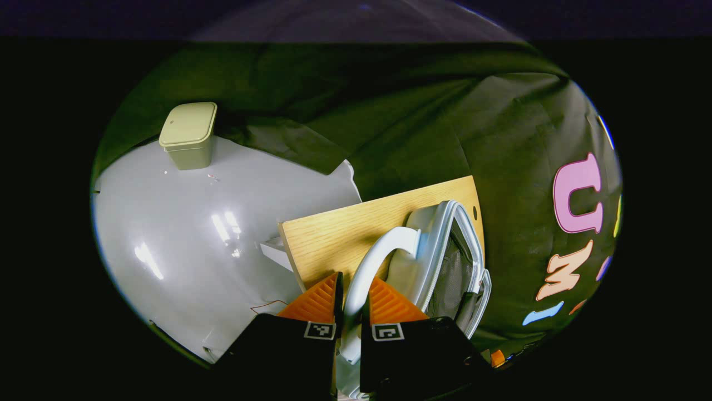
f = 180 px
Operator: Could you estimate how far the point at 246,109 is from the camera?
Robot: roughly 0.416 m
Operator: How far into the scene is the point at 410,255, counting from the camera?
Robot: roughly 0.141 m
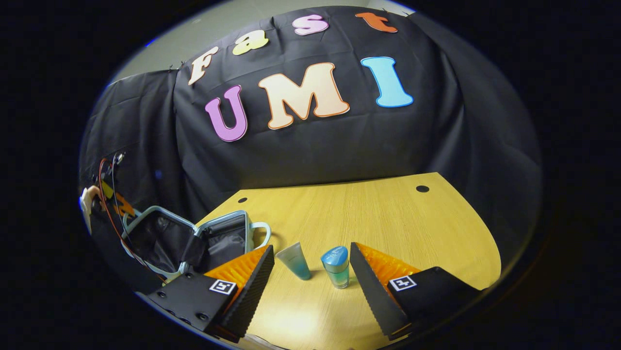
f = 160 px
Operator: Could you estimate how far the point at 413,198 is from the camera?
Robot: roughly 0.488 m
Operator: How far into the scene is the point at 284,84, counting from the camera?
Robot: roughly 0.566 m
